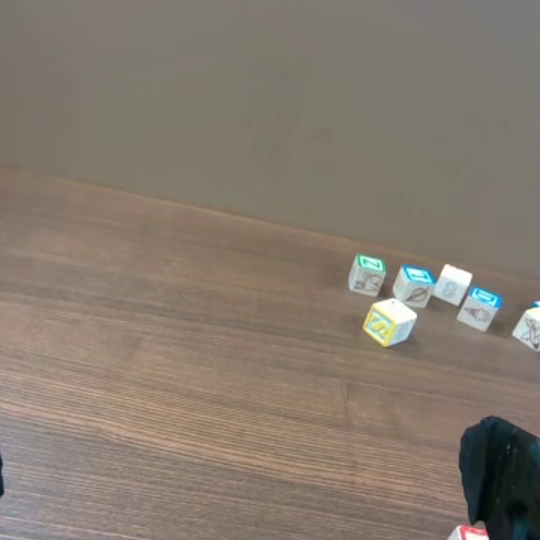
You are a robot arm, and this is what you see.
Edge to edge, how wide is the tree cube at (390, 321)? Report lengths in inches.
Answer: Approximately 1.6 inches.
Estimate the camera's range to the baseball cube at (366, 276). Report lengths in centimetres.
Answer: Around 50.1 centimetres.
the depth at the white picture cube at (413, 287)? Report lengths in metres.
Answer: Somewhere near 0.496 metres.
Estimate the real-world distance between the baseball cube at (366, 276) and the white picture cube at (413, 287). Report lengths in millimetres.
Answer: Around 48 millimetres, point to point.
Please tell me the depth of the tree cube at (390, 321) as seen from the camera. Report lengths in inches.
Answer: It's roughly 16.8 inches from the lens.
